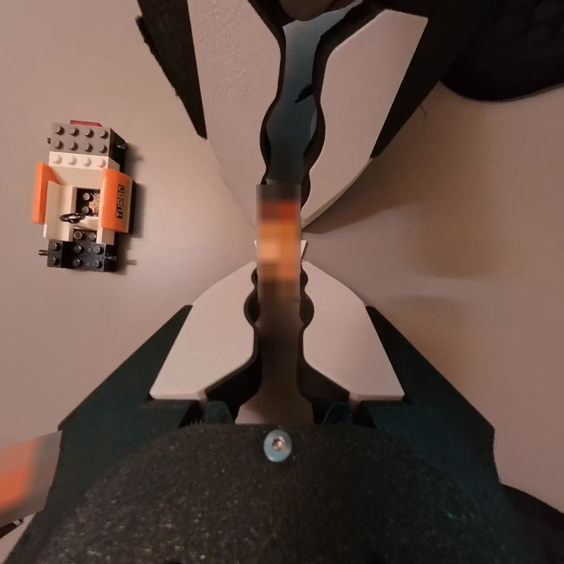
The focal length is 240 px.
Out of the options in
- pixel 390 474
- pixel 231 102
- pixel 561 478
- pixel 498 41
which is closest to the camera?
pixel 390 474

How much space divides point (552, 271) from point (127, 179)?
0.869 feet

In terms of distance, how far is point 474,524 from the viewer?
40mm

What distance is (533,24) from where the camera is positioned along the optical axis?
0.127 meters

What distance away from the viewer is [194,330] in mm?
81

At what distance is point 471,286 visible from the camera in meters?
0.148

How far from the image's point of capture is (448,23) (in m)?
0.068

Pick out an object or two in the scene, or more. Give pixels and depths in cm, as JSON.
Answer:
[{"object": "half-built car", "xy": [85, 195], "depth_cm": 14.3}, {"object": "pale table", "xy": [457, 244], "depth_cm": 14.8}]

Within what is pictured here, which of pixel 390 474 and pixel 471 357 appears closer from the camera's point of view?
pixel 390 474

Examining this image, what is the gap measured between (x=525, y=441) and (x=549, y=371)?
46 mm

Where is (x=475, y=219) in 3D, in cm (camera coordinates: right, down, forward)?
(12.1, -3.9, 14.8)

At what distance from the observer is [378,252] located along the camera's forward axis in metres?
0.148

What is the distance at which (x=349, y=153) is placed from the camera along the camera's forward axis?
0.322ft

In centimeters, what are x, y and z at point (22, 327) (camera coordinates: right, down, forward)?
(-16.0, 2.8, 14.6)

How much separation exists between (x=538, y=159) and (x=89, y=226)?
0.276 m

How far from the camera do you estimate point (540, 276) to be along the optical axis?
148mm

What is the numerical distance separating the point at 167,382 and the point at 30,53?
22.2cm

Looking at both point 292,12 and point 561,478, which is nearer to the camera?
point 292,12
